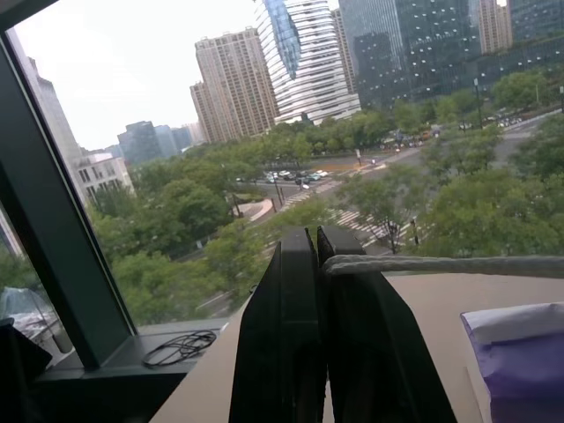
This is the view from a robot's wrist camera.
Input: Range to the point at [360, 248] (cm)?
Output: 7.9 cm
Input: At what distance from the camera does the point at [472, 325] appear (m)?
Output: 0.235 m
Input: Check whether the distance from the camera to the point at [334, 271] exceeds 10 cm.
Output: nope
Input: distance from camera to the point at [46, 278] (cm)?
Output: 114.6 cm
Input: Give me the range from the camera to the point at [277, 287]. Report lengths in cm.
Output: 6.8 cm
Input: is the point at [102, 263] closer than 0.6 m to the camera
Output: nope
